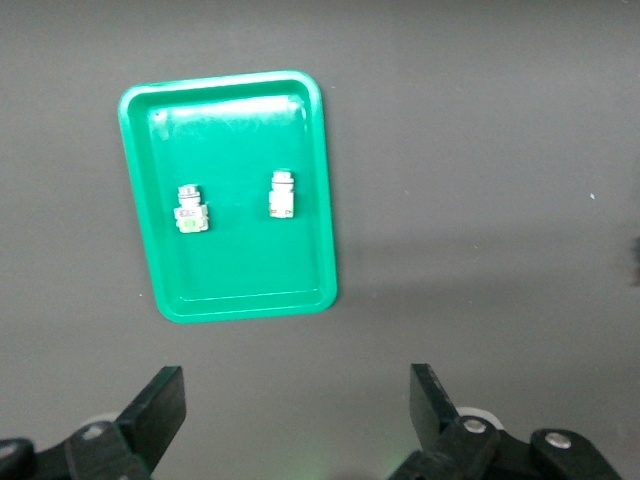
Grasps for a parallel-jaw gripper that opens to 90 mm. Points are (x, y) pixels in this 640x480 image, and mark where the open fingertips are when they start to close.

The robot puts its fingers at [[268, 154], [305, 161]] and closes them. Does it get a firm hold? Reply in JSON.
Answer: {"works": false, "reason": "misses"}

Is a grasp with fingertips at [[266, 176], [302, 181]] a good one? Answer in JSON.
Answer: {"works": true}

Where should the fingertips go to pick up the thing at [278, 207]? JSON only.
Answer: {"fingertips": [[264, 192], [300, 192]]}

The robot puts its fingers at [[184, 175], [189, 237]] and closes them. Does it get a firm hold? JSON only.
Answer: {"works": true}

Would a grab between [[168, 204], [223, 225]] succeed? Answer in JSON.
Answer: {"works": true}

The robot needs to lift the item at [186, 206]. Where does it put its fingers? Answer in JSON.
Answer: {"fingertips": [[172, 210], [213, 204]]}

